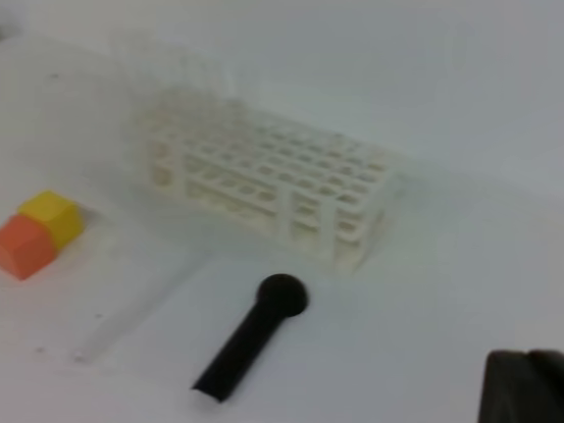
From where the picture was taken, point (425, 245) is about 57.4 cm away.
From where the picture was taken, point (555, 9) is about 54.2 cm away.
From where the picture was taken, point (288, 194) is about 52.9 cm away.
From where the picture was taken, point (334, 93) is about 70.9 cm away.
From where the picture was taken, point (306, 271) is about 53.7 cm away.
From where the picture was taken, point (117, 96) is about 77.3 cm away.
